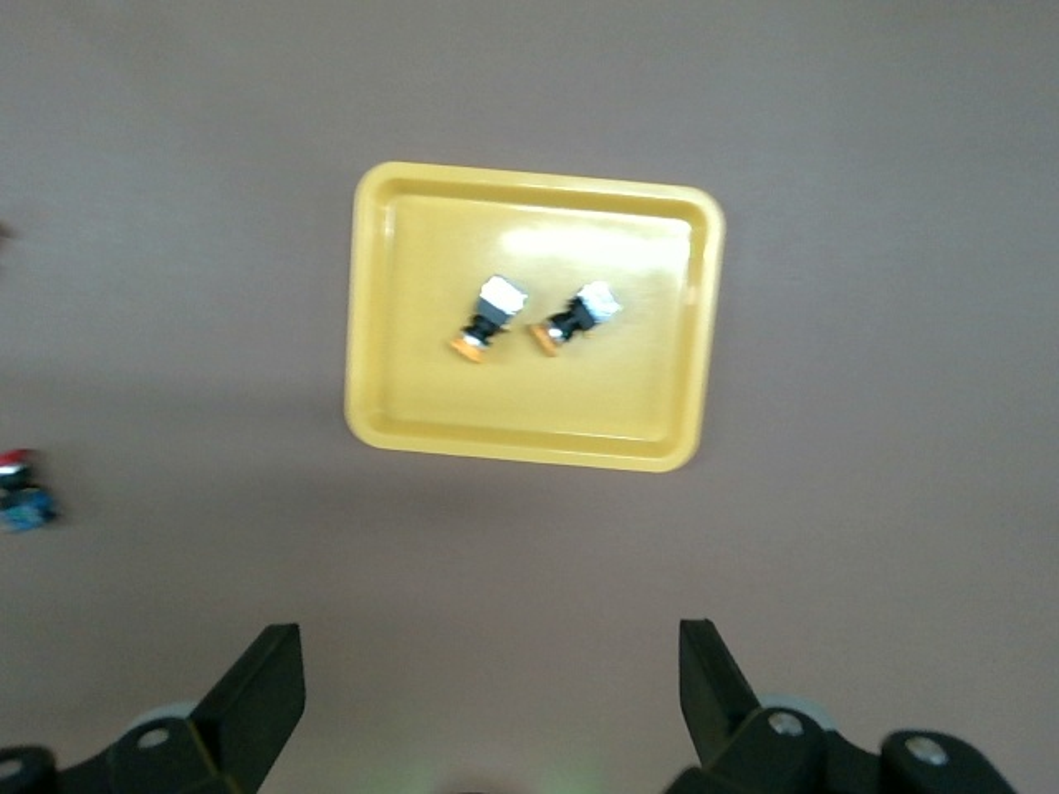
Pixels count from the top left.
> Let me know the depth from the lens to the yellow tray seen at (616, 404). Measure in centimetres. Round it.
63 cm, roughly.
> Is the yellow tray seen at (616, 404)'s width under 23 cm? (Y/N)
N
